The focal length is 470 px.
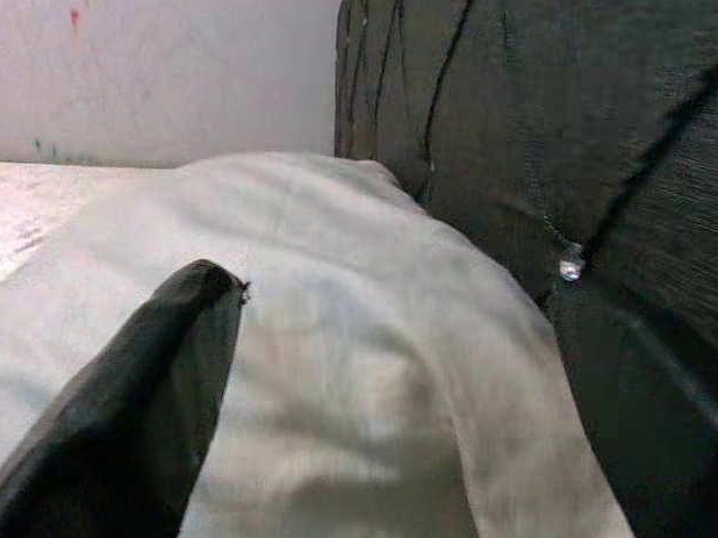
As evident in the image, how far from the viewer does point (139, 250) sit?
8.56 inches

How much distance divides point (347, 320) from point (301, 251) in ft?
0.15

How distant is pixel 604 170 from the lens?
192 millimetres

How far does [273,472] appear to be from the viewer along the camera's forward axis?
0.13 metres

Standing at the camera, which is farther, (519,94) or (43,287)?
(519,94)

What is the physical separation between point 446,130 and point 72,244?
0.29 meters

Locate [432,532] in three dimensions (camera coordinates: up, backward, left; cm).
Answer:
(-7.3, -13.1, -2.0)

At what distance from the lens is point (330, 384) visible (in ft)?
0.45

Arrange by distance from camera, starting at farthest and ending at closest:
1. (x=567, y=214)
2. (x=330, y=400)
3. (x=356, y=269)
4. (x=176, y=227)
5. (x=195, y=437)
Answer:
(x=176, y=227) → (x=567, y=214) → (x=356, y=269) → (x=330, y=400) → (x=195, y=437)

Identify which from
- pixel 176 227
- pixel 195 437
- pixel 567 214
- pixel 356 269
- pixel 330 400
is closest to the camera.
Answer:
pixel 195 437

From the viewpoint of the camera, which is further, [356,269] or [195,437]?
[356,269]

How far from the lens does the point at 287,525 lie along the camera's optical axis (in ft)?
0.42

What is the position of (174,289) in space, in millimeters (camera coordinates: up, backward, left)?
(-4, -82, 32)

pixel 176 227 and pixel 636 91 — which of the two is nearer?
pixel 636 91

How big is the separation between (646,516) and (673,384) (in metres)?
0.02

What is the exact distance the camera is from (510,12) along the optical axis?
27.6 centimetres

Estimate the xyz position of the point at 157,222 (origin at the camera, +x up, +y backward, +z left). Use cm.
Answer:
(2.4, -24.2, 10.4)

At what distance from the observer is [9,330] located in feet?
0.52

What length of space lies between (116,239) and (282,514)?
150 mm

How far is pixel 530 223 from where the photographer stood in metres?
0.25

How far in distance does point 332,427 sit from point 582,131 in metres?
0.17

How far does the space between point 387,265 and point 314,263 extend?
27 mm

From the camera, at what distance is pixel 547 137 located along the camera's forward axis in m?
0.23
